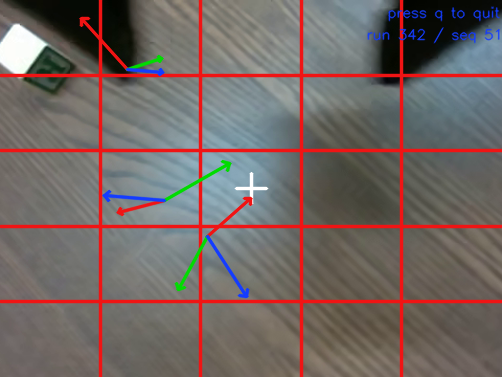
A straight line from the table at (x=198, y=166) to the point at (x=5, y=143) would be 158 mm long.
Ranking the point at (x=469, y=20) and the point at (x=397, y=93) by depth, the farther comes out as the point at (x=397, y=93).
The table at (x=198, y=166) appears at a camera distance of 243 mm.
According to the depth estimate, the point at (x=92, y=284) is 248 mm from the camera.
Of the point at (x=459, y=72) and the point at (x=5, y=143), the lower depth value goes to the point at (x=459, y=72).
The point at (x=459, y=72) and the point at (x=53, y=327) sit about 332 mm from each other.
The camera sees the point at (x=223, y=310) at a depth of 229 mm.
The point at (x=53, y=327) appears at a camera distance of 250 mm.
